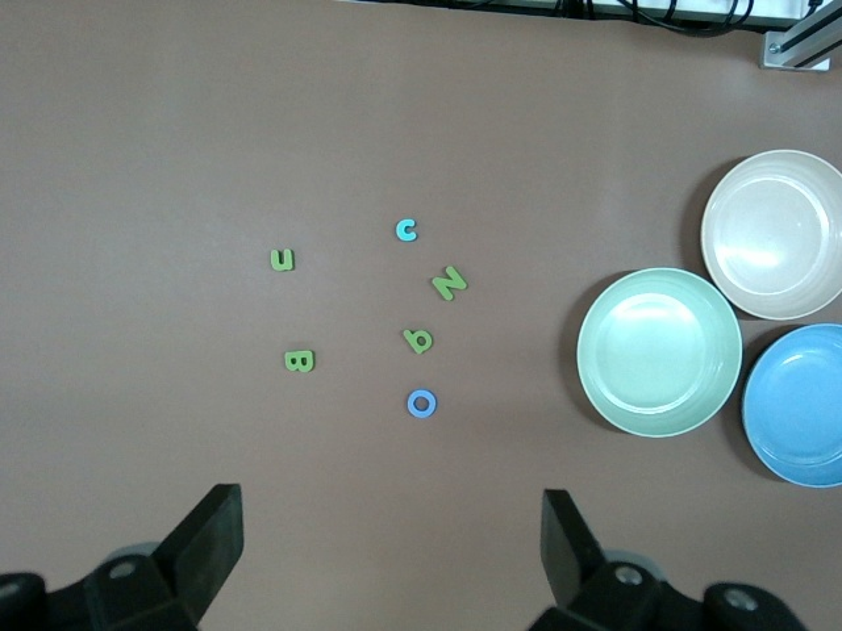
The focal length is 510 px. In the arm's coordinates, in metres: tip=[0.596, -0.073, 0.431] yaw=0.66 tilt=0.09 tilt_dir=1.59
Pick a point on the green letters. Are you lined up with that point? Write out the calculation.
Green letters: at (447, 281)
Going straight down, the gripper lands at: (396, 369)
Gap right in the picture ≈ 0.060 m
Gap up in the picture ≈ 0.102 m
Picture right, in the arm's axes = (cos(yaw), sin(yaw)) = (cos(0.66), sin(0.66)) = (0.790, 0.613)
Picture up, in the arm's axes = (-sin(yaw), cos(yaw)) = (-0.613, 0.790)
Move = gap right * picture right + gap up * picture up = 0.060 * (0.790, 0.613) + 0.102 * (-0.613, 0.790) = (-0.015, 0.117) m
New position = tip + move = (0.596, -0.073) + (-0.015, 0.117) = (0.581, 0.044) m
Distance to move = sqrt((-0.015)^2 + 0.117^2) = 0.118 m
Lined up (within 0.02 m)? 0.118 >= 0.02, so no
